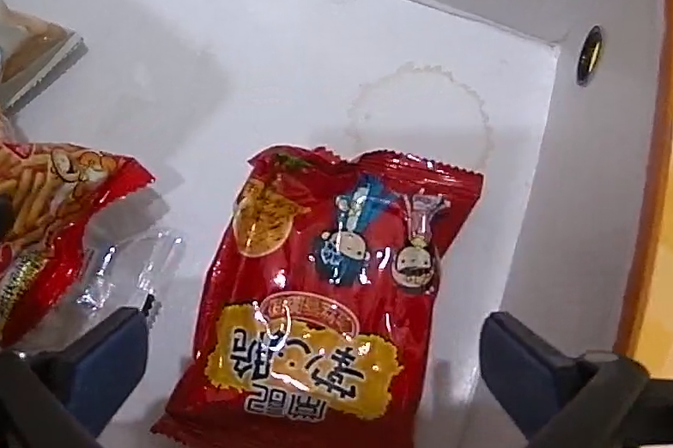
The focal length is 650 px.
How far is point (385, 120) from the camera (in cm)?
25.3
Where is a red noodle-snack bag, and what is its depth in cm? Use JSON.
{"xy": [304, 375], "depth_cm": 19.6}
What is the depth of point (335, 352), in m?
0.20
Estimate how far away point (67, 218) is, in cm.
19.8
